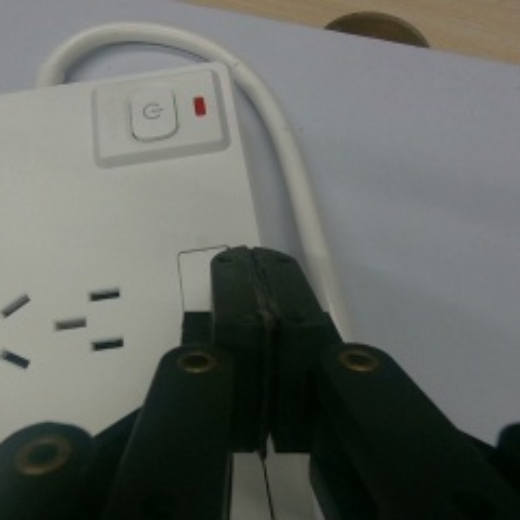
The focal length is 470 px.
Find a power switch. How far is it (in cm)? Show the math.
Location: (154, 118)
Edges: (130, 116), (173, 111)
Apparent size = sqrt((173 - 130)^2 + (116 - 111)^2) = 43 px
Actual size ≈ 1.3 cm
Distance from the camera = focal length * actual size / apparent size = 470 * 1.3 / 43 = 14.2 cm
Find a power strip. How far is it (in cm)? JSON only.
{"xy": [102, 189], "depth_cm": 13.1}
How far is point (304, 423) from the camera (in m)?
0.076
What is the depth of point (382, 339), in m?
0.136
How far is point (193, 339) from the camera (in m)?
0.083
